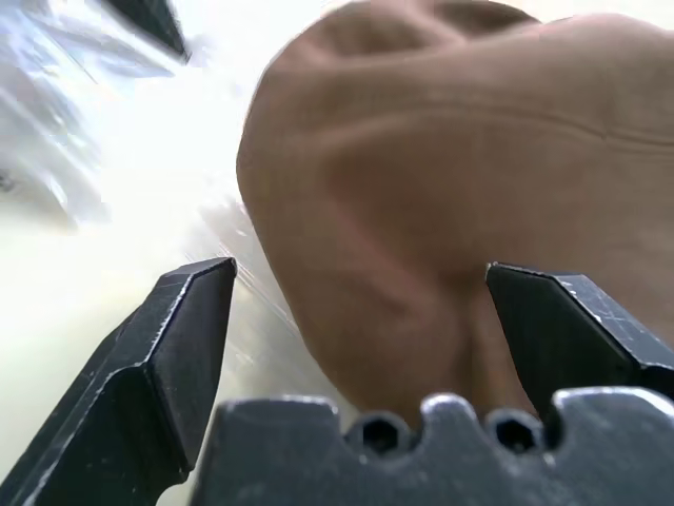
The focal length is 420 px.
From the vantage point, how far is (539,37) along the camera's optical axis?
11.5cm

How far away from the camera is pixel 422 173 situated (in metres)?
0.10

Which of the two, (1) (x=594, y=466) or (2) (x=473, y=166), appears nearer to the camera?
(1) (x=594, y=466)

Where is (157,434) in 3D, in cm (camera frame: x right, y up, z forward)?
(-2.7, -2.8, 6.3)

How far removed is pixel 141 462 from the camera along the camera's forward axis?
0.06 metres

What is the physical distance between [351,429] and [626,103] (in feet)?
0.40

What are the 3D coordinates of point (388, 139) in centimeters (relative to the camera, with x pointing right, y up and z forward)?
(1.4, 2.8, 10.4)

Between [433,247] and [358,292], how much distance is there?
2.3cm

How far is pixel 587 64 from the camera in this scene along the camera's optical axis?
0.11 meters

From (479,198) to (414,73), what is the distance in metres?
0.04

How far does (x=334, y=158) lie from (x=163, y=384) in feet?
0.22

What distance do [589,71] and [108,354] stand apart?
0.439 feet

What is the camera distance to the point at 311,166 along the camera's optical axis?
0.352 feet

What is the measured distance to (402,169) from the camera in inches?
4.09

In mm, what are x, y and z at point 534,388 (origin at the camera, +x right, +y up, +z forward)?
(42, -28, 85)

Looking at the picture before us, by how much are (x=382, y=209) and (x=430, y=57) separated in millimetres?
44

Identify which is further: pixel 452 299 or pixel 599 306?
pixel 452 299

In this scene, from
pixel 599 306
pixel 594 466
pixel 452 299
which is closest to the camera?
pixel 594 466

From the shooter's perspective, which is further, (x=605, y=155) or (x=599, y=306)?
(x=605, y=155)

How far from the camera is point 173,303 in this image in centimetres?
7.0

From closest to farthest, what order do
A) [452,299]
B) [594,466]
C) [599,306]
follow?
[594,466], [599,306], [452,299]

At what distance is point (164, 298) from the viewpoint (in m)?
0.07

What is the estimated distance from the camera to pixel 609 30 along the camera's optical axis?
11.8 cm
